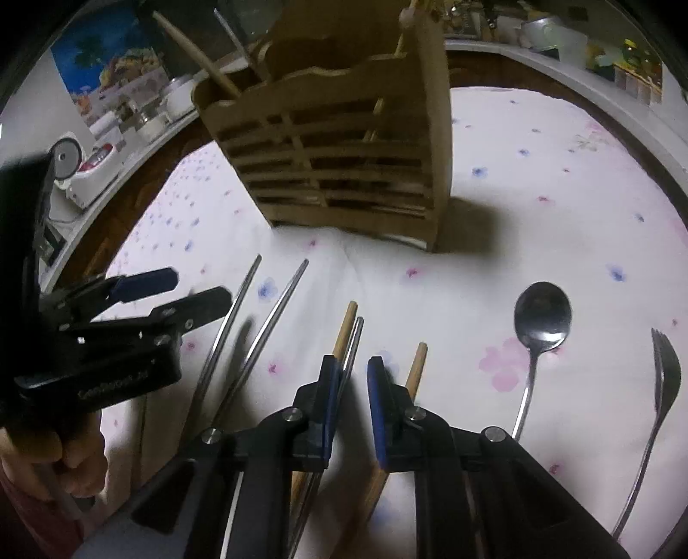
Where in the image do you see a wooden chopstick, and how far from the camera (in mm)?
(344,327), 146 mm

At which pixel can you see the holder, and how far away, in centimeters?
[336,142], 12.2 centimeters

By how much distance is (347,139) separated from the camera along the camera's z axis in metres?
0.118

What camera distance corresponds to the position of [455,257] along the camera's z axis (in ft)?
0.500

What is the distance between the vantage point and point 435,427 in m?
0.074

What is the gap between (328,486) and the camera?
0.101 metres

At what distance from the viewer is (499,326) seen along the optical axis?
12.3 cm

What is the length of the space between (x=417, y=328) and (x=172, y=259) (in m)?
0.254

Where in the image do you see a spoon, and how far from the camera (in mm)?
(542, 318), 107 mm

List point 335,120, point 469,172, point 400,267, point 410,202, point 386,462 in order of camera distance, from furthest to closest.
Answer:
point 469,172 > point 400,267 > point 410,202 > point 335,120 > point 386,462

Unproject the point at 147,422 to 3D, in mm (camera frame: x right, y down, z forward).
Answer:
(-153, 96, 139)

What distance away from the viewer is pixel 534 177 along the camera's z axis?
17.3 cm

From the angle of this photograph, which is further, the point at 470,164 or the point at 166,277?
the point at 470,164

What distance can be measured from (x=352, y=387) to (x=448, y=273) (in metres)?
0.084

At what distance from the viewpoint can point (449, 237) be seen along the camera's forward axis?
16.2 cm

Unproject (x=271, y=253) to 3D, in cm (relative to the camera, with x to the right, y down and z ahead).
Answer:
(-5.9, -3.2, 19.5)

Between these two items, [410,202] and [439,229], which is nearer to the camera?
[410,202]

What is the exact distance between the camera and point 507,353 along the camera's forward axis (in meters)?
0.114

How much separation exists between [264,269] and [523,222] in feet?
0.626
